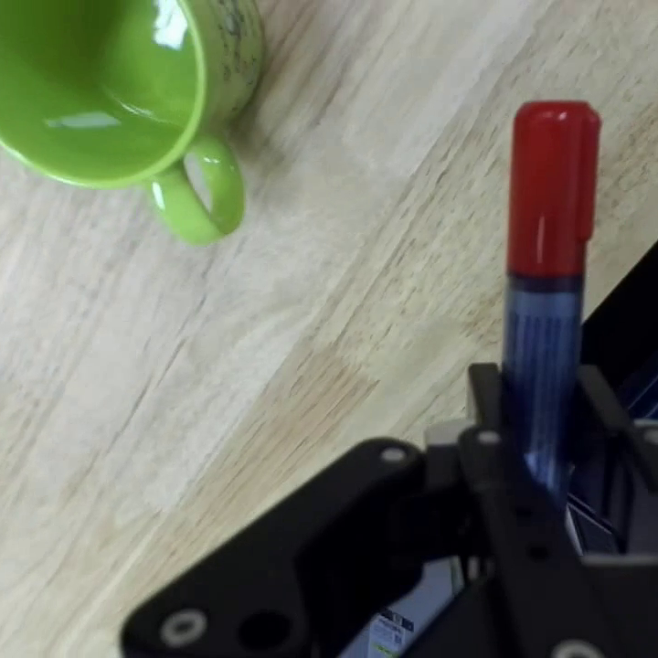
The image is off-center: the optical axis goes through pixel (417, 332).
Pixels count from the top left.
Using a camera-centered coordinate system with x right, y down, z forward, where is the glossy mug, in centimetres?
[-14.0, -11.1, 29.9]
